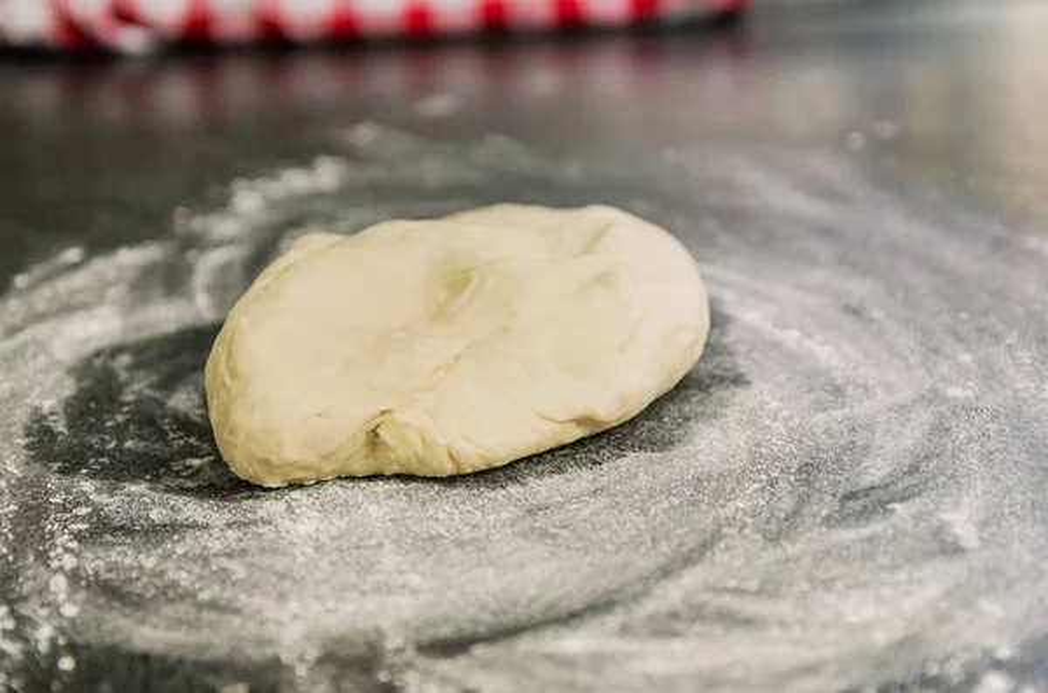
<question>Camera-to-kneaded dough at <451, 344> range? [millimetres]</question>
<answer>It's roughly 729 millimetres from the lens.</answer>
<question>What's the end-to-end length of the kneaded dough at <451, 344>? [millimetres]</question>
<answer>Roughly 210 millimetres.</answer>
